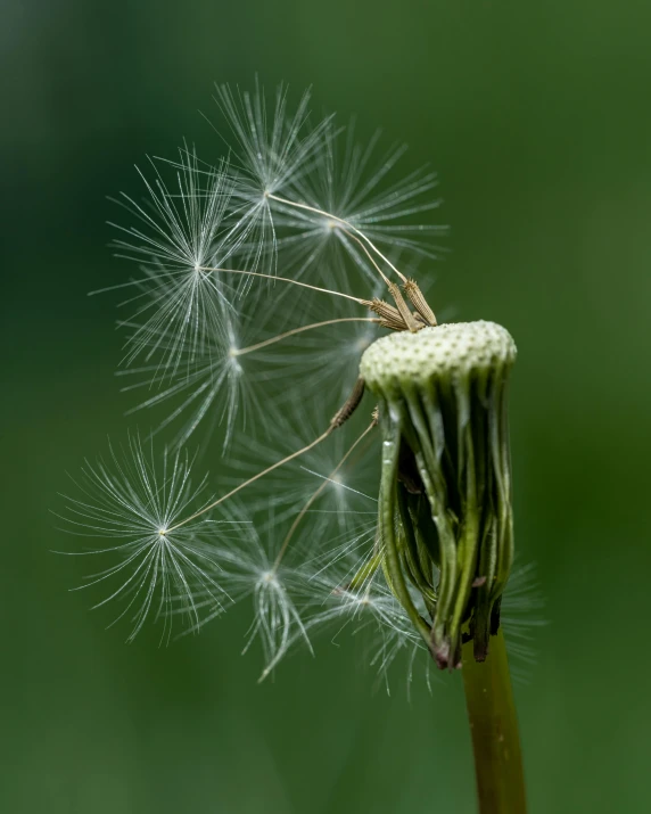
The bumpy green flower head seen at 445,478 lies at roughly 0.08 meters from the camera.
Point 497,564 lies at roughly 0.08 meters from the camera.
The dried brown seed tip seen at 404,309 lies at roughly 0.09 meters from the camera.
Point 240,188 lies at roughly 0.11 meters from the camera.
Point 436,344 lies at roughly 0.08 meters from the camera.
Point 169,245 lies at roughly 0.11 meters from the camera.
